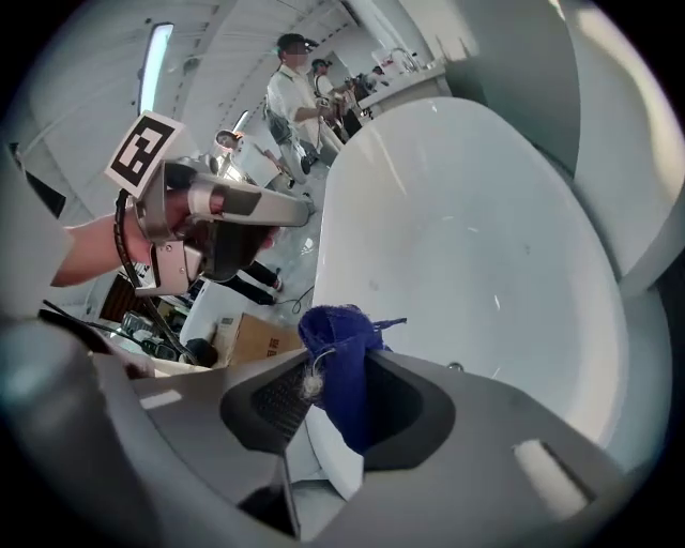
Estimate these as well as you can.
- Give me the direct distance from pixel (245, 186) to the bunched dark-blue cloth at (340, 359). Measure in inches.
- 5in
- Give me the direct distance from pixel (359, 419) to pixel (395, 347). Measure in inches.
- 24in
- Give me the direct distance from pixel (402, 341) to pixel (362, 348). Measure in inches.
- 24in
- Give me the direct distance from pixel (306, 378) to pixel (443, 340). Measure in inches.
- 24in
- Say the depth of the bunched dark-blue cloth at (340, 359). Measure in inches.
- 4in
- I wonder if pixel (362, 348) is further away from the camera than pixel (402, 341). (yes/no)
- no
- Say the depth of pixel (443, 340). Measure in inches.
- 20in
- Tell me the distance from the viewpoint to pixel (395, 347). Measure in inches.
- 24in
